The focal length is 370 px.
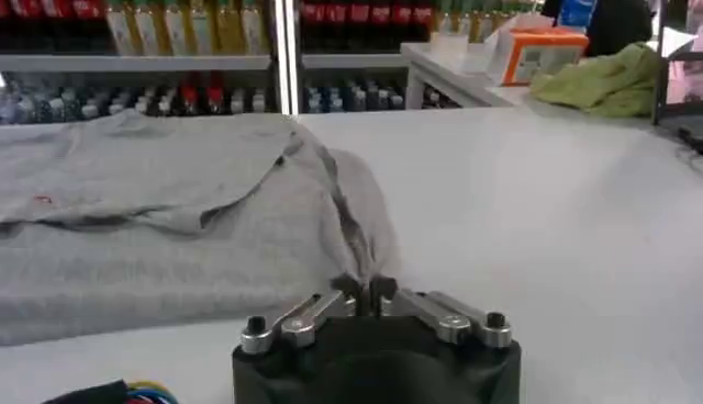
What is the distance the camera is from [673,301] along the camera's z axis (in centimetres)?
22.8

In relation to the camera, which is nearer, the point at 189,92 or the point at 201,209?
the point at 201,209

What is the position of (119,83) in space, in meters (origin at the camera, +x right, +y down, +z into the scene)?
(-0.839, -0.442, 1.275)

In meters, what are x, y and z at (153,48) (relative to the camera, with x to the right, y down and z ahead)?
(-0.591, -0.466, 1.051)

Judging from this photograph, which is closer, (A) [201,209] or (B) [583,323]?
(B) [583,323]

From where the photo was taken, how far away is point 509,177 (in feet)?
1.189

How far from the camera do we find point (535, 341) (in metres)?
0.199

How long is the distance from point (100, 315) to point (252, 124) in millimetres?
286

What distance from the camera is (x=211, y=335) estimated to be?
0.192m

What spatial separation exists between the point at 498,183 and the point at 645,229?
12.1cm

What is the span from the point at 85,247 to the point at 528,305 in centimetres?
28.8

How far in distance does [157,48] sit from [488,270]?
1166 mm

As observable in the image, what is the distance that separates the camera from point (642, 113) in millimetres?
541

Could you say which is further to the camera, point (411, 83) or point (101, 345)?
point (411, 83)

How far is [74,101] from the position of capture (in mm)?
1110

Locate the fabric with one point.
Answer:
(352, 237)

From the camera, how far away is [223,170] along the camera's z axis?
13.15 inches

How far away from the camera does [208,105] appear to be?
3.834ft
